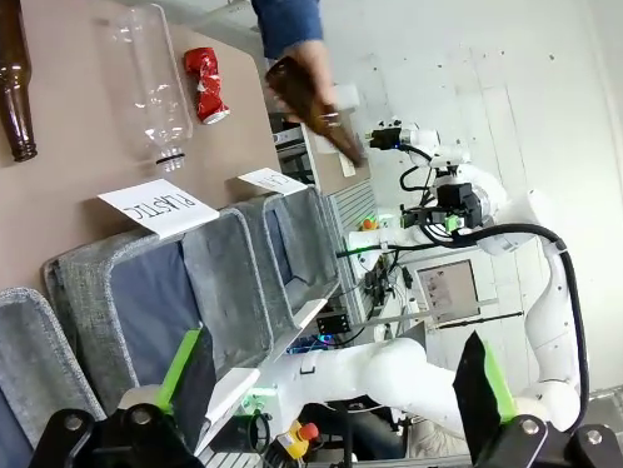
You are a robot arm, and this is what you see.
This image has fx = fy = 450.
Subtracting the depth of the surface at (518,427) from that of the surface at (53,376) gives 216 millimeters.
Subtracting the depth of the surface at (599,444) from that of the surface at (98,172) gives 412 millimeters.
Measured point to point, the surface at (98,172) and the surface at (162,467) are 483 millimeters apart.
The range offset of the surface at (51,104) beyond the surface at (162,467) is 345 millimeters.
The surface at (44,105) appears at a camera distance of 417 millimeters.
